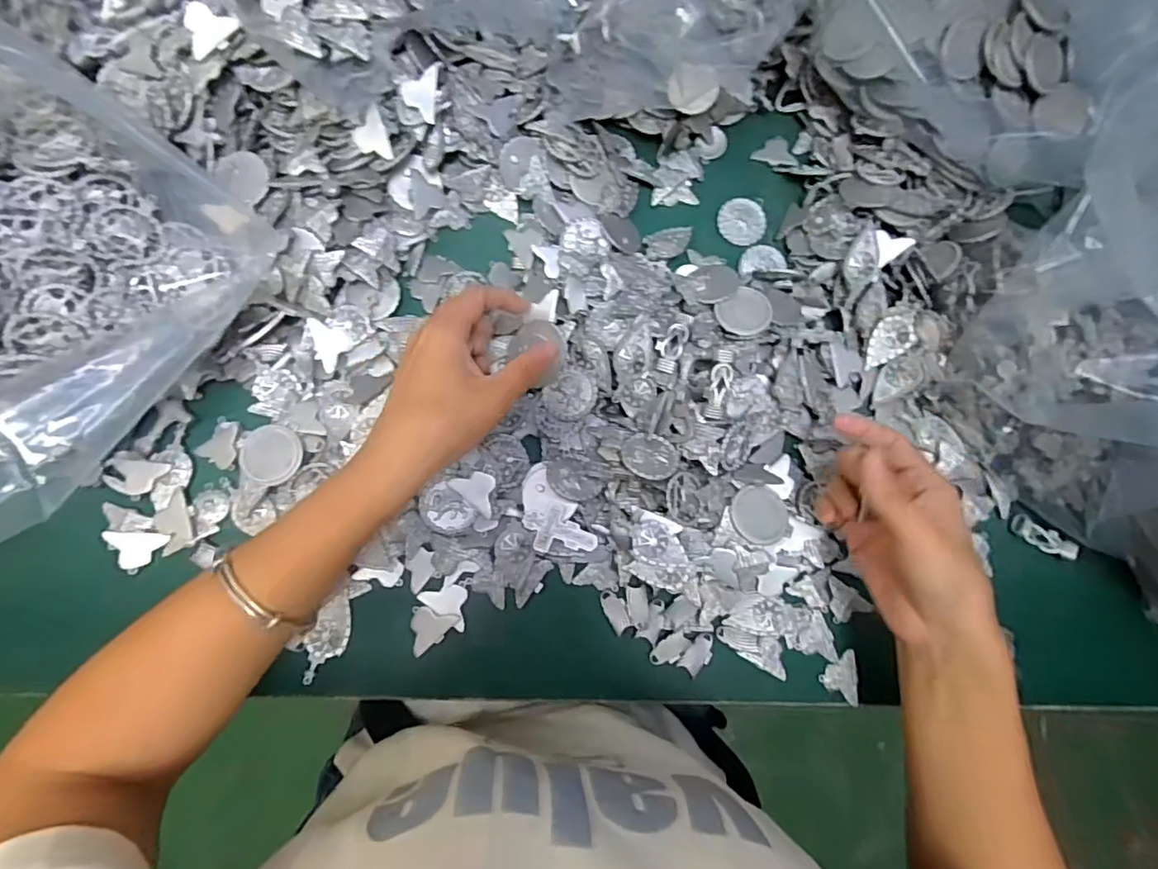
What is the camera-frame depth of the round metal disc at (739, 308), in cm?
40.7
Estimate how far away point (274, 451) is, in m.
0.370
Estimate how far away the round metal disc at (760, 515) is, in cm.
39.3
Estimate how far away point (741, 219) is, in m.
0.450
